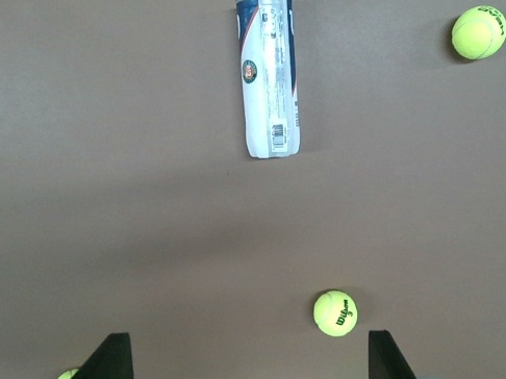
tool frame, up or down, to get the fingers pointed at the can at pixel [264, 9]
up
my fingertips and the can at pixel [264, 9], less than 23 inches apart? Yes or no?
yes
